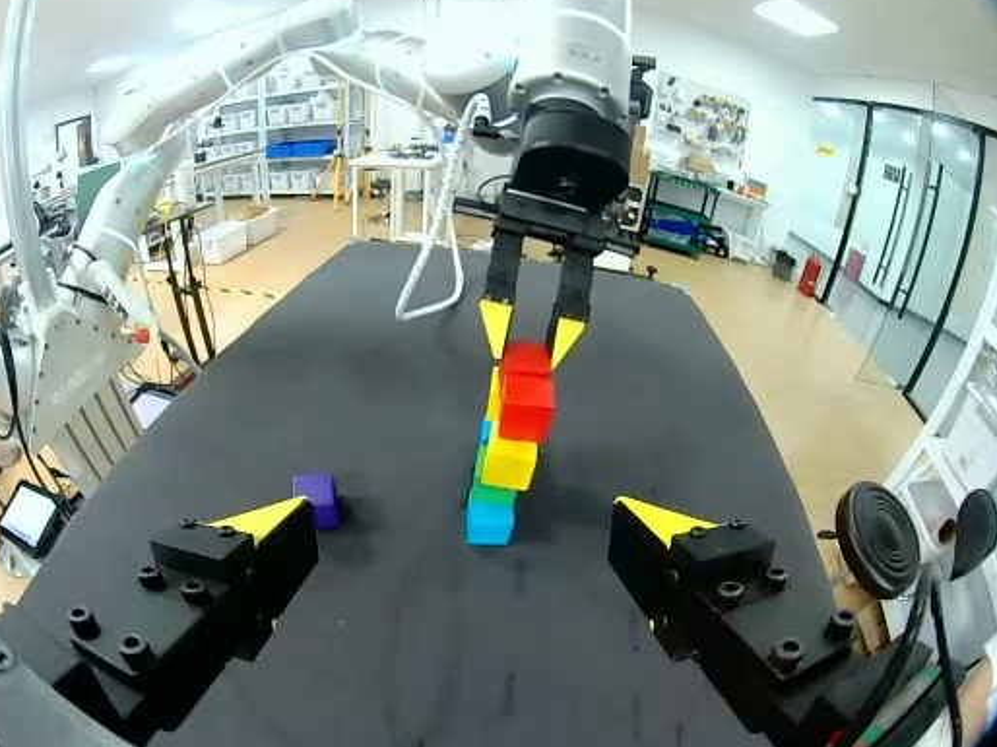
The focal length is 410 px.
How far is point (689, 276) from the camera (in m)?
3.13
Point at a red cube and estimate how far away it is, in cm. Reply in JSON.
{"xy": [528, 402], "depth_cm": 23.7}
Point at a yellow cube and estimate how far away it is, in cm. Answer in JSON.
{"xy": [511, 460], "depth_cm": 24.3}
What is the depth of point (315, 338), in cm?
48.5
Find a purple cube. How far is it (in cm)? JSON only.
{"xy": [307, 486], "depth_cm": 27.1}
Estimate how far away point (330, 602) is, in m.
0.23
